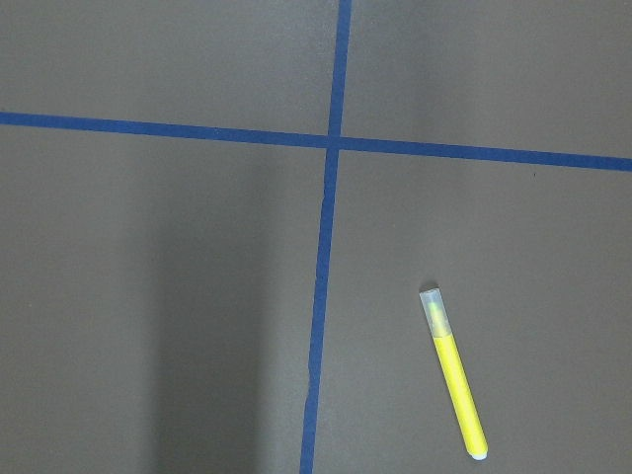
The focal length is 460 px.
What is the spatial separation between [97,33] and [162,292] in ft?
0.709

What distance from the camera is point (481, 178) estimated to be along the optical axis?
35.9cm

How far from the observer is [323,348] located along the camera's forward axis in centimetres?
36.1

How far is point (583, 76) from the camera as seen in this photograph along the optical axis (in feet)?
1.176

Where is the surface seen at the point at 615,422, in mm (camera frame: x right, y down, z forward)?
(236, 147, 357)

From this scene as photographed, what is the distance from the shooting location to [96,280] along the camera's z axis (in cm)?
36.6

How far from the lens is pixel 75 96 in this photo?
14.43 inches

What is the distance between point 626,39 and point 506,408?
0.306 m

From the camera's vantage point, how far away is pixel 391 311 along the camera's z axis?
361 millimetres

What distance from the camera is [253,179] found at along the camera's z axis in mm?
363

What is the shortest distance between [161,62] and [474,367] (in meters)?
0.348

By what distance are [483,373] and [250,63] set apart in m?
0.308

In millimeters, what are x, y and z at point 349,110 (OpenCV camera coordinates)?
(26, -100, 362)

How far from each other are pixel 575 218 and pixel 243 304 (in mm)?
271

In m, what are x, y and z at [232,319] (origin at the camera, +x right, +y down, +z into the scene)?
(-0.067, 0.067, 0.363)

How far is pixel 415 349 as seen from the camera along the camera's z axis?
0.360 m

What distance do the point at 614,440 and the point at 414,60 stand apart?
0.339 m

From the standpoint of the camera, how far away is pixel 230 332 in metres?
0.363
